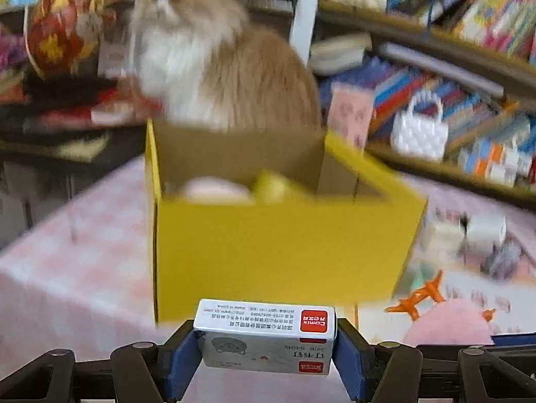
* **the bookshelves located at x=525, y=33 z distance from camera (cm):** 66.3
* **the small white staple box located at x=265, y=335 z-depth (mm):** 131
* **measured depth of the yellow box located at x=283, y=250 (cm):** 30.6
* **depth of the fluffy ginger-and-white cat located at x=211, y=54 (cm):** 53.2
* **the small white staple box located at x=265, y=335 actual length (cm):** 4.8
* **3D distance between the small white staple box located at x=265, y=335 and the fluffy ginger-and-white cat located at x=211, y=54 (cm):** 51.1
